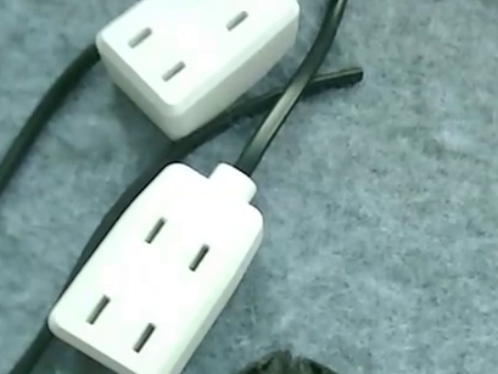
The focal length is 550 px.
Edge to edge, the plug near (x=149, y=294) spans 3.1 centimetres.
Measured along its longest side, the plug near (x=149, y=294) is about 5.7 centimetres.
